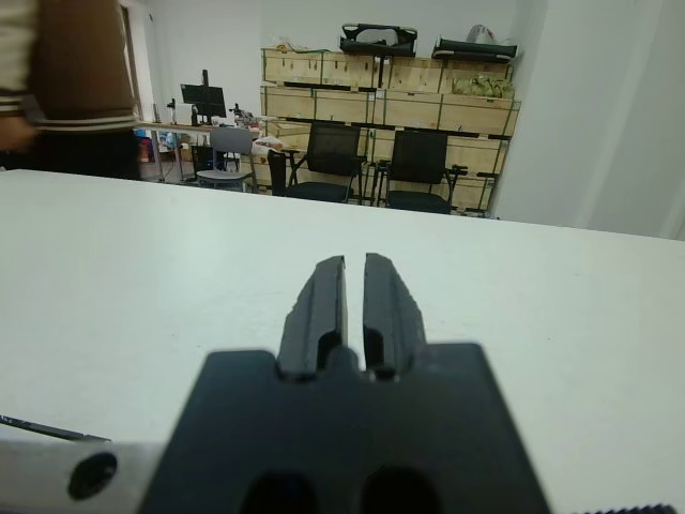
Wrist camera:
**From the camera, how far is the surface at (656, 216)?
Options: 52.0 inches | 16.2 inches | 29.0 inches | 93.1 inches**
93.1 inches

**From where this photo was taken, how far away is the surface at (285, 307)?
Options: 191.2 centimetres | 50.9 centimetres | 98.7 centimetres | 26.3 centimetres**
26.3 centimetres

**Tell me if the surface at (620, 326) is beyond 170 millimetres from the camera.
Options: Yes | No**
Yes

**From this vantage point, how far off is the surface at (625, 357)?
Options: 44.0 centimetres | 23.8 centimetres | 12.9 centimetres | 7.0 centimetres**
23.8 centimetres

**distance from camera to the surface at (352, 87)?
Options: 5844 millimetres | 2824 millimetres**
2824 millimetres

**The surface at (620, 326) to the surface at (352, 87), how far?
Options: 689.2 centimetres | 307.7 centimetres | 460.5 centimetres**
307.7 centimetres

